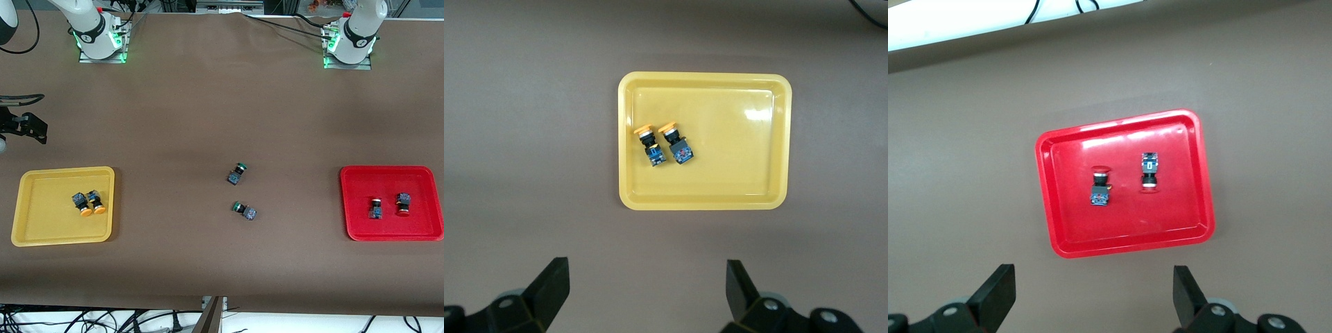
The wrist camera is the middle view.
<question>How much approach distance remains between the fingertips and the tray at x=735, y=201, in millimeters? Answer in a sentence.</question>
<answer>Ignoring sideways offset, the tray at x=735, y=201 is ahead of the fingertips along the tool axis by 370 millimeters.</answer>
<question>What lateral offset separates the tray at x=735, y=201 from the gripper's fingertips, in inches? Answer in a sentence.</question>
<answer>The left/right displacement of the tray at x=735, y=201 relative to the tool tip is 5.9 inches to the right.</answer>
